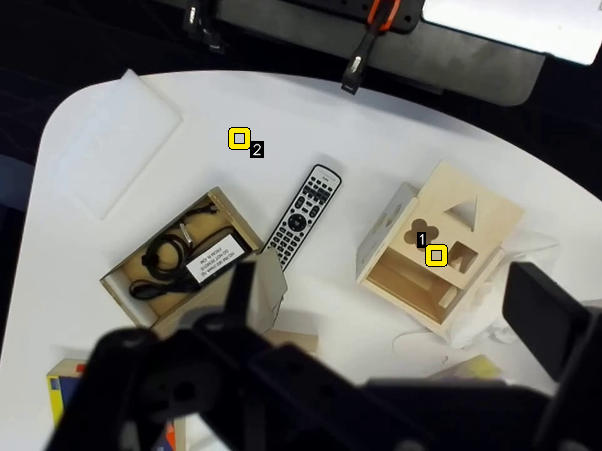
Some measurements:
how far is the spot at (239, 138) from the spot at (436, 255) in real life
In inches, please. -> 14 in
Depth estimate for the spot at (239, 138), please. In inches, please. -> 29 in
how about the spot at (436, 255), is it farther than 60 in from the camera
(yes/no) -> No
